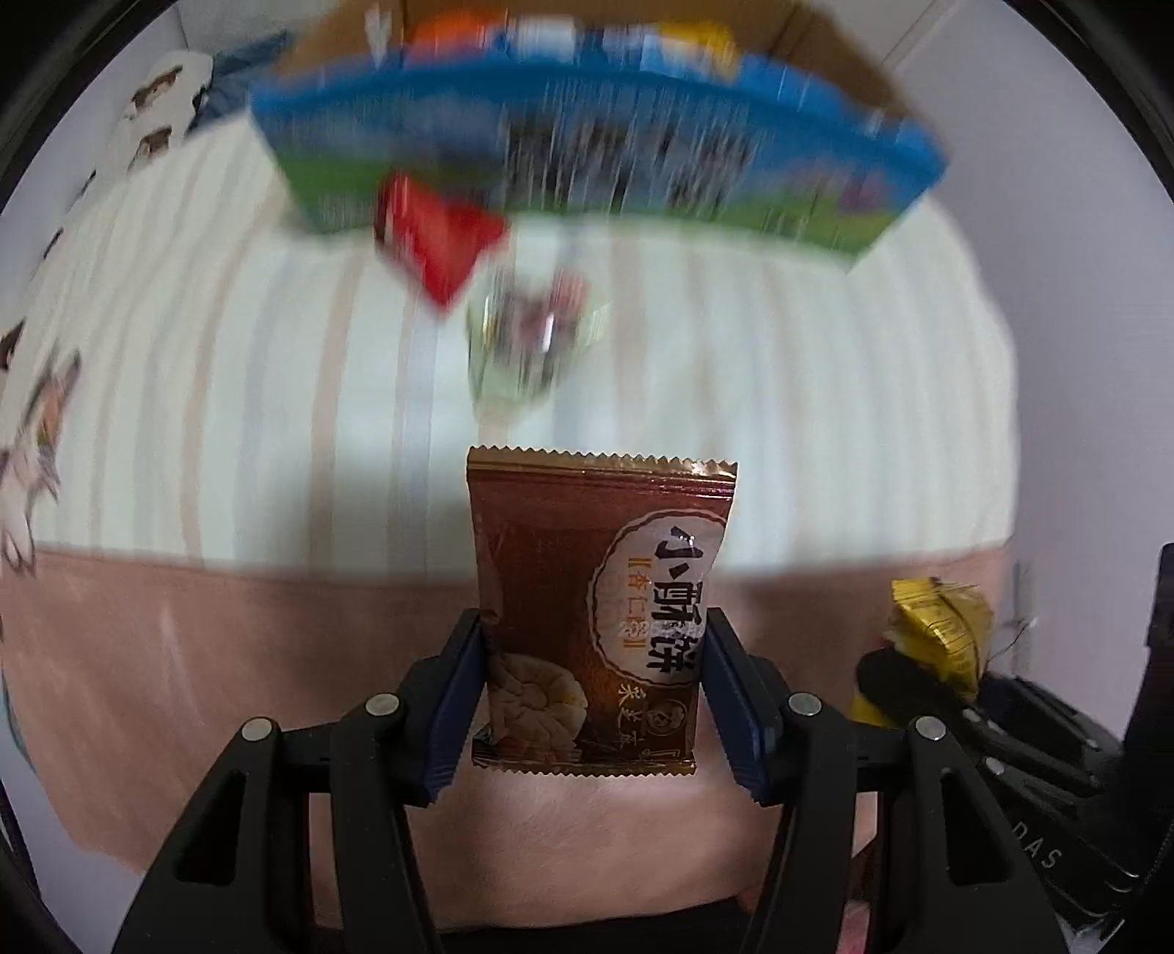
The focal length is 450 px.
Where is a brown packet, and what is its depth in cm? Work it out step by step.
Location: (596, 555)
Endpoints: (481, 607), (703, 621)
Size in pixels = √((703 − 481)² + (621 − 607)²) = 222 px
True size ≈ 5.3 cm
Distance = focal length × true size / size in pixels = 450 × 5.3 / 222 = 10.7 cm
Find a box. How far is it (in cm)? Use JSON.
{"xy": [548, 120], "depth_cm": 13.4}
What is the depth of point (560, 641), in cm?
10.1
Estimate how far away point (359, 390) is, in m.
0.182
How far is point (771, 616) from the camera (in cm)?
20.0
